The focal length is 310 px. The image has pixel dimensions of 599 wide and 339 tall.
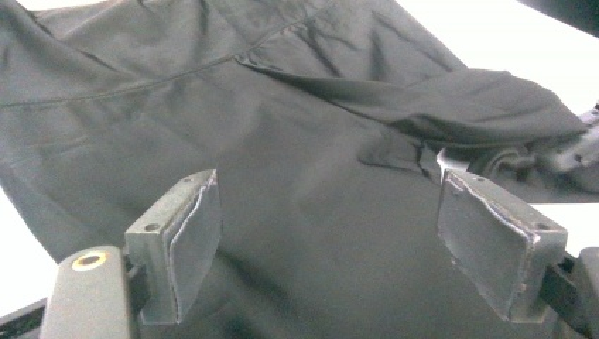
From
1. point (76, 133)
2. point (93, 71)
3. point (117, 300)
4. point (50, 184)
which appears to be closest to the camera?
point (117, 300)

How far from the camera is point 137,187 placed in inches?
6.52

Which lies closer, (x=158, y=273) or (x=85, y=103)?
(x=158, y=273)

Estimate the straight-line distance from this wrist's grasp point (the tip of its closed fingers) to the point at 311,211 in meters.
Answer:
0.062

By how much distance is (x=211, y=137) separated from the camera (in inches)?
7.60

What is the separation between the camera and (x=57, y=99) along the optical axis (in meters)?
0.193

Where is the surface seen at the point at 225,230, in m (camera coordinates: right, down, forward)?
(-0.039, 0.032, 0.159)

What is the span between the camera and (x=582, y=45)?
1.154ft

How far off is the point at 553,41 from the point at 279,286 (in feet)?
1.361

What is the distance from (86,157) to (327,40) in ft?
0.694

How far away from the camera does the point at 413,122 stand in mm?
228

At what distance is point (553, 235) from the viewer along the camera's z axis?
61mm

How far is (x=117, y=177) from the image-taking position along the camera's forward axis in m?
0.167

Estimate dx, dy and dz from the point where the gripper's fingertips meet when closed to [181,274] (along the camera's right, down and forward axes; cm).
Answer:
(-3.7, 1.7, -4.4)

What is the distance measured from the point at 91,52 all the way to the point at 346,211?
215 mm

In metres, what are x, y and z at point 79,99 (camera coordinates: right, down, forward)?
(-0.141, -0.045, 0.195)

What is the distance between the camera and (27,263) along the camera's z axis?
0.136m

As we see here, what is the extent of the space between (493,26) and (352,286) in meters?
0.356

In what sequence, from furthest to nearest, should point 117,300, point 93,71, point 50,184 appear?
point 93,71 > point 50,184 > point 117,300

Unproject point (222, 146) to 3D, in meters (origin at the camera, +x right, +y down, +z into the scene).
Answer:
(-0.048, -0.015, 0.190)

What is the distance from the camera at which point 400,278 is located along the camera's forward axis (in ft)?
0.519

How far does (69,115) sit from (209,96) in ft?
0.279

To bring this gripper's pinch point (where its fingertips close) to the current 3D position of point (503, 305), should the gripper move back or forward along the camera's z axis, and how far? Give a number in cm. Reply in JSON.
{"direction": "back", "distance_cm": 4.5}

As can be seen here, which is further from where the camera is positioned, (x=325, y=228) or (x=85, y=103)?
(x=85, y=103)

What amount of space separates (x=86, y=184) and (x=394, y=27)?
0.301 meters

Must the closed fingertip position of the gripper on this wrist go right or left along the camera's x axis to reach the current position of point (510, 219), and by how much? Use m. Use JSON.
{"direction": "right", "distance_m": 0.037}

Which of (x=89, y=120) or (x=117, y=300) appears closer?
(x=117, y=300)
